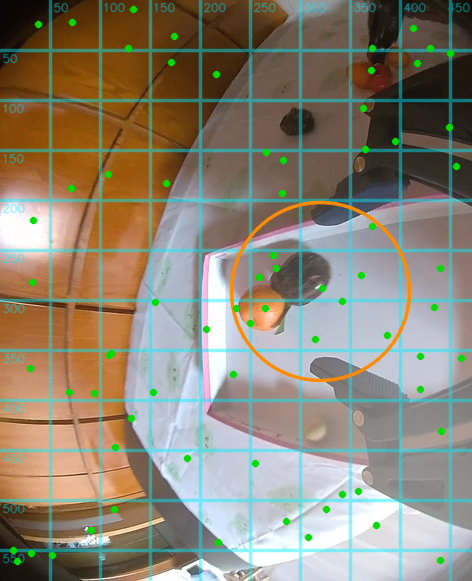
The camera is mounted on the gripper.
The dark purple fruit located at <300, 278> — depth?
0.165 m.

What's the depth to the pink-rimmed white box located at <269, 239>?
0.198 m.

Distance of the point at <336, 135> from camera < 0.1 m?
No.

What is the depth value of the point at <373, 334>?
0.152 m.

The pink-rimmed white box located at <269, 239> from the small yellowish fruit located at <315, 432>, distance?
0.171 m.

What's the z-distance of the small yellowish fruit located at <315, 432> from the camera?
0.147 m.

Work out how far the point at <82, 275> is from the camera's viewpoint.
0.354 m.

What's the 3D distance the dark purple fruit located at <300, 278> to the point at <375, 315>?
0.066 m.

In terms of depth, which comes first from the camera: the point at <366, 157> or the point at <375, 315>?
The point at <366, 157>.

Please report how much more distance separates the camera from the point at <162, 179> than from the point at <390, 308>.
0.253 m.

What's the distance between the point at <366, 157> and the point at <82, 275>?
0.484 m.

